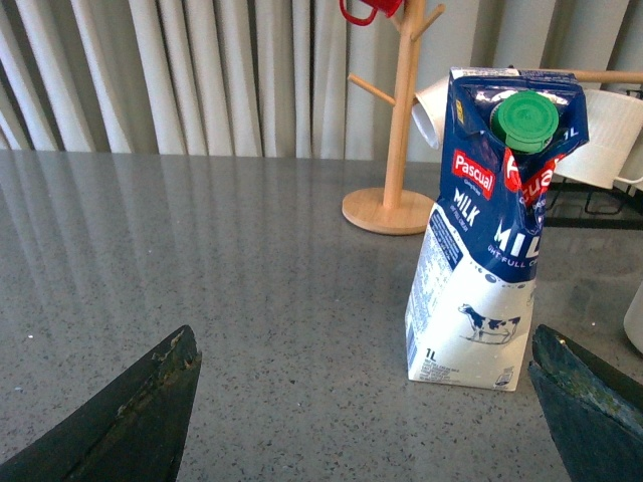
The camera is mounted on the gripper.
The distance between the lens and the spot at pixel column 620, row 214 is 53.6 cm.
In this image, the depth of the spot at pixel column 101, row 124 is roughly 73.0 cm.
The additional distance from the camera to the spot at pixel column 449, row 50, beyond the spot at pixel column 178, row 265, is 21.3 cm.
The camera's distance to the spot at pixel column 139, row 106 comes out to 71.2 cm.
